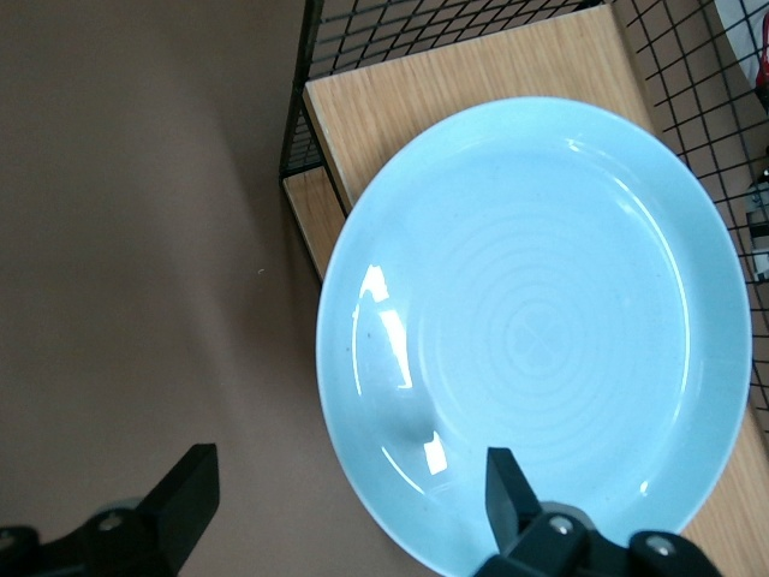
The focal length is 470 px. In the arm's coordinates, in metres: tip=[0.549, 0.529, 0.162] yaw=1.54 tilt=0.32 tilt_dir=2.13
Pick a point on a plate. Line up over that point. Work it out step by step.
Plate: pixel (535, 331)
Going straight down, the gripper lands at: (356, 459)
Gap right in the image ≈ 0.071 m
Gap up in the image ≈ 0.044 m
Image right, in the arm's axes = (cos(yaw), sin(yaw)) = (cos(1.54), sin(1.54)) = (0.031, 1.000)
Image up, in the arm's axes = (-sin(yaw), cos(yaw)) = (-1.000, 0.031)
Move = gap right * image right + gap up * image up = 0.071 * (0.031, 1.000) + 0.044 * (-1.000, 0.031) = (-0.042, 0.072) m
Goal = tip + move = (0.549, 0.529) + (-0.042, 0.072) = (0.507, 0.601) m
Distance to move = sqrt((-0.042)^2 + 0.072^2) = 0.083 m
Lined up to begin with (within 0.02 m)? 0.083 >= 0.02, so no
